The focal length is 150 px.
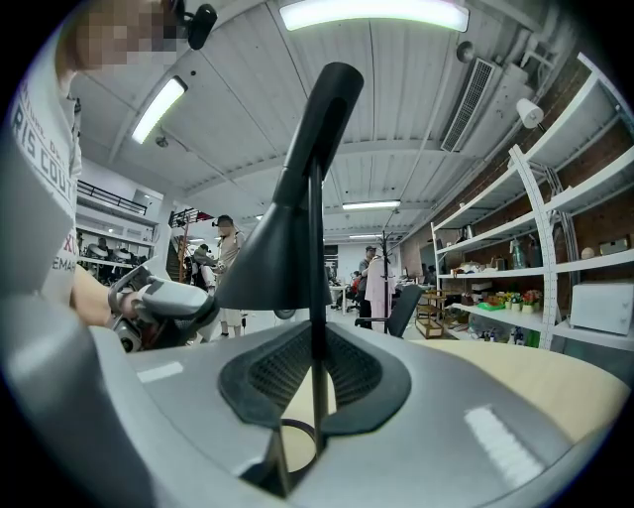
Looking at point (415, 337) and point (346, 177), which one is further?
point (346, 177)

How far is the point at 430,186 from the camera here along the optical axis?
2653mm

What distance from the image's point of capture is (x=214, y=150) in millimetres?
1798

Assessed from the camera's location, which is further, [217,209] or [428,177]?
[217,209]

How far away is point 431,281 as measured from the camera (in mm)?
3118

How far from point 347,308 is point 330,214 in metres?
2.745

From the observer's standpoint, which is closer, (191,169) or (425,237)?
(191,169)

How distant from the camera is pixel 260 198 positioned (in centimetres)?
341.6

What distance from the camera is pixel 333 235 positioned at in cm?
470.6

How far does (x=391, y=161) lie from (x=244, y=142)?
2.336 metres

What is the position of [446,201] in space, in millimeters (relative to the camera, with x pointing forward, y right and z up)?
(2518, 2648, 1042)

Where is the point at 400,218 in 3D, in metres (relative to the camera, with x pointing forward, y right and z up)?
(4.269, 2.490, 1.012)

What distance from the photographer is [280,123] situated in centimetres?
152.7

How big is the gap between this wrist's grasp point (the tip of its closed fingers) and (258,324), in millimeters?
3388

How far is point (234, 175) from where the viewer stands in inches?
90.61

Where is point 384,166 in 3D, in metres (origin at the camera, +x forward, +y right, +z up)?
(2.280, 1.118, 1.481)

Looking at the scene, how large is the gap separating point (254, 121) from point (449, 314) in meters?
3.966

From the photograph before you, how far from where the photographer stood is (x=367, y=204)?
2936mm

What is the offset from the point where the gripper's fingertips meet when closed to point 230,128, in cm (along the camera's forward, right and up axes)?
(137.6, -120.3, 169.9)

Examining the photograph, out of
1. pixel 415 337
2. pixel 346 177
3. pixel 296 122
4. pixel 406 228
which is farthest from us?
pixel 406 228

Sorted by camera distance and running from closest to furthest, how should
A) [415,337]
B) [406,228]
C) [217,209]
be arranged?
[415,337], [217,209], [406,228]

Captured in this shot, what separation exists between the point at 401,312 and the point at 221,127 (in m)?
2.895

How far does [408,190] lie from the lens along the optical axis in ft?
9.696

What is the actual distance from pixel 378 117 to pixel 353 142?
1.689 feet

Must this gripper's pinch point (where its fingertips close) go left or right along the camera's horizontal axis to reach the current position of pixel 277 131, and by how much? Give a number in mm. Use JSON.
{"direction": "left", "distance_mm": 566}

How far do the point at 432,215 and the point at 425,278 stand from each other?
1624 millimetres

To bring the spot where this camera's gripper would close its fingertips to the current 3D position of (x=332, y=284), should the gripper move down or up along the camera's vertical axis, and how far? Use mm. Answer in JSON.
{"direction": "down", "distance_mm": 859}
